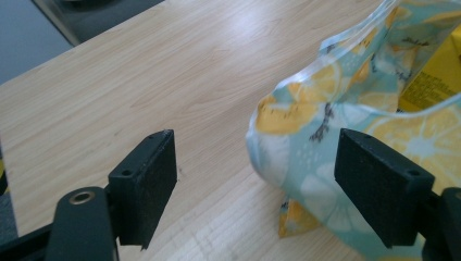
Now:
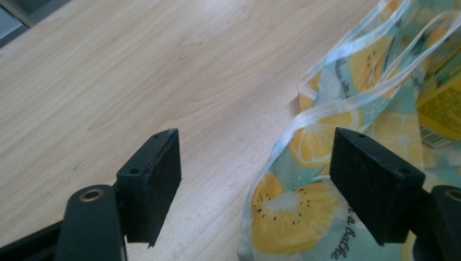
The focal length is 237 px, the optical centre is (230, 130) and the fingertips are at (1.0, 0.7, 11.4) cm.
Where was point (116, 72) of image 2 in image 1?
[159, 67]
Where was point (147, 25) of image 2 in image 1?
[187, 36]
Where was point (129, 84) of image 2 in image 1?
[168, 76]
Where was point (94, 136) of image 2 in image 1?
[134, 111]
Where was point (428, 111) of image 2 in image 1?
[410, 97]
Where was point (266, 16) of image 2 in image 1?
[283, 34]
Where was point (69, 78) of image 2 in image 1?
[120, 69]
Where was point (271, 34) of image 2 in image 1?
[286, 46]
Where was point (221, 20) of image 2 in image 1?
[246, 35]
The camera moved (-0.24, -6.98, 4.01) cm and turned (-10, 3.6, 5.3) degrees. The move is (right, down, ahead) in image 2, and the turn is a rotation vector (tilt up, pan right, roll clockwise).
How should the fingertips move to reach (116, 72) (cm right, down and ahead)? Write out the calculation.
Same point in image 1: (159, 67)
Lens distortion: small
With the camera's turn undone = (159, 67) rotated by (10, -3.6, -5.3) degrees = (129, 26)
Shift in y = 26 - 72 = -46 px
Pixels from centre = 26 - 130 = -104 px
Depth = (focal length * move down - pixels from centre * move ahead) / shift = (237 * (-6.98) - (-104) * 4.01) / (-46) = (-1654.26 - (-417.04)) / (-46) = -1237.22 / (-46) = 26.9 cm
Right of the camera = (x - centre x) * depth / focal length = (116 - 230) * 26.9 / 237 = -12.9 cm
Down from the camera = (y - centre y) * depth / focal length = (72 - 130) * 26.9 / 237 = -6.6 cm
Offset = (right, down, depth) - fingertips = (-12.9, -6.6, 26.9) - (1.0, 0.7, 11.4) = (-13.9, -7.3, 15.5) cm
Between the fingers? no
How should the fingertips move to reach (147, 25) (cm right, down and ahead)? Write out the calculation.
Same point in image 1: (187, 36)
Lens distortion: small
With the camera's turn undone = (187, 36) rotated by (10, -3.6, -5.3) degrees = (155, -12)
Shift in y = -12 - 25 = -37 px
Pixels from centre = -12 - 130 = -142 px
Depth = (focal length * move down - pixels from centre * move ahead) / shift = (237 * (-6.98) - (-142) * 4.01) / (-37) = (-1654.26 - (-569.42)) / (-37) = -1084.84 / (-37) = 29.3 cm
Right of the camera ≈ -10.4 cm
Down from the camera ≈ -13.1 cm
Offset = (right, down, depth) - fingertips = (-10.4, -13.1, 29.3) - (1.0, 0.7, 11.4) = (-11.4, -13.8, 17.9) cm
Between the fingers? no
